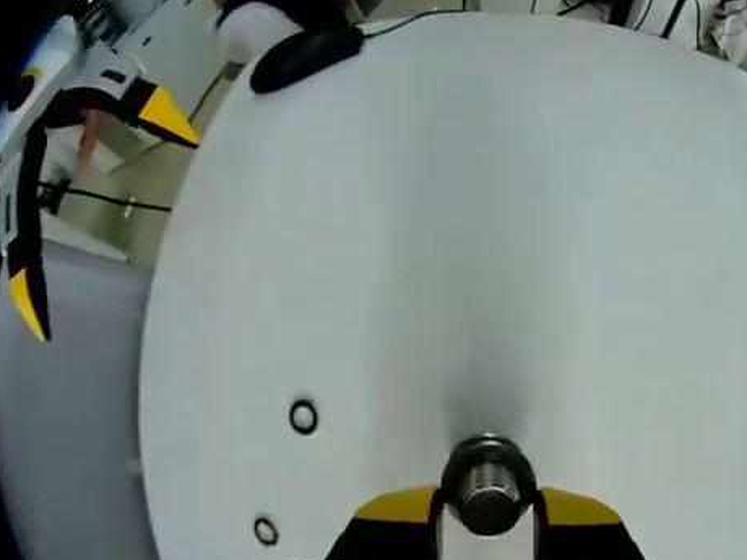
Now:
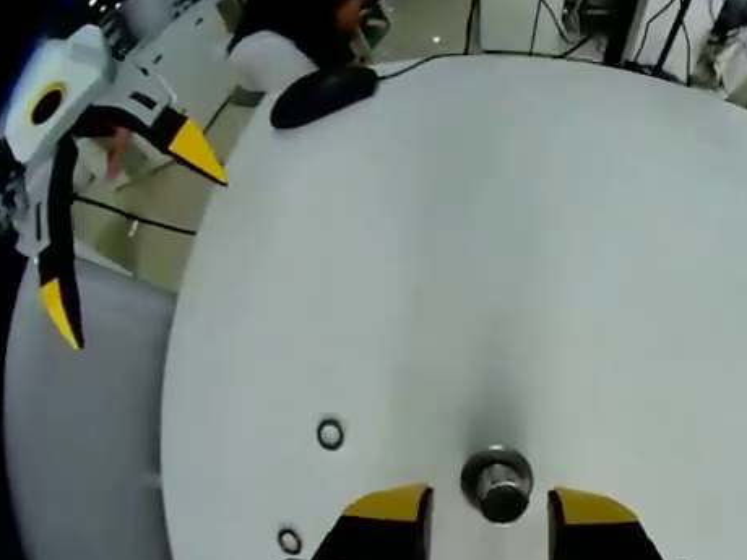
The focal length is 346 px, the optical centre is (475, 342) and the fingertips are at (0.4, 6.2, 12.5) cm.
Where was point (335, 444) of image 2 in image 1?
[309, 427]
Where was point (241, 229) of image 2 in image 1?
[218, 199]
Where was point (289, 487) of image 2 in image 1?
[266, 473]
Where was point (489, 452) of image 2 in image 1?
[479, 444]
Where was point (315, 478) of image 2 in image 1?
[290, 463]
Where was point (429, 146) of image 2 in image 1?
[419, 104]
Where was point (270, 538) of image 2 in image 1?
[248, 527]
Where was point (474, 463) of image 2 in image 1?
[462, 458]
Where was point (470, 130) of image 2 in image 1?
[464, 87]
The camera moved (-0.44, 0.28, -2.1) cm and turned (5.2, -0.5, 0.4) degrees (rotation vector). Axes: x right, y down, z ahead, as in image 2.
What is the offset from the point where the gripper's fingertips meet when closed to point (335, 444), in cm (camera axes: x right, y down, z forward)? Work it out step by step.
Match in image 1: (309, 427)
Lens distortion: too large to triangulate
Depth: about 18.1 cm
Right of the camera: about -8.0 cm
Down from the camera: about 5.8 cm
Offset = (right, down, depth) - fingertips = (-8.0, 5.8, 18.1) - (0.4, 6.2, 12.5) = (-8.4, -0.4, 5.6) cm
Between the fingers? no
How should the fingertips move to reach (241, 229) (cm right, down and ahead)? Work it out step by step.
Match in image 1: (218, 199)
Lens distortion: too large to triangulate
Depth: about 22.1 cm
Right of the camera: about -18.8 cm
Down from the camera: about -9.1 cm
Offset = (right, down, depth) - fingertips = (-18.8, -9.1, 22.1) - (0.4, 6.2, 12.5) = (-19.2, -15.3, 9.6) cm
Between the fingers? no
